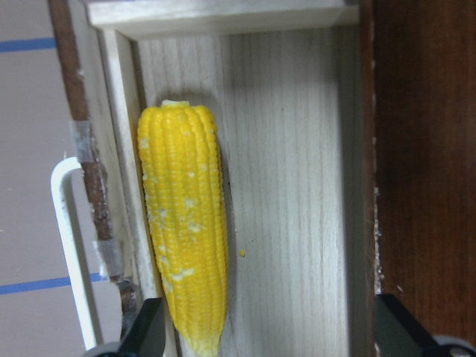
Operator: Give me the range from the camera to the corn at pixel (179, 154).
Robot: Depth: 20.6 cm.
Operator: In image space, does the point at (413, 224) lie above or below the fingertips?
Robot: The point at (413, 224) appears above the fingertips in the photo.
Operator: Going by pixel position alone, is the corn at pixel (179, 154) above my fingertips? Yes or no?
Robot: Yes.
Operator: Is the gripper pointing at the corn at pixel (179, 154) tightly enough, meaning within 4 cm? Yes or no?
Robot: no
